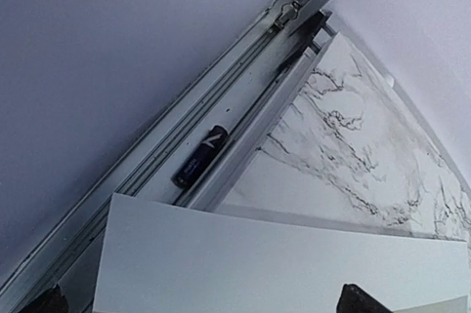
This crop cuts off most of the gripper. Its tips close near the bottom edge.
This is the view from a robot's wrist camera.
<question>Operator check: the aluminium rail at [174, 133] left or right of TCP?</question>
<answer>left</answer>
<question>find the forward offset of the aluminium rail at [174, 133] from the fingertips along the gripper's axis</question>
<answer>about 12.4 centimeters</answer>
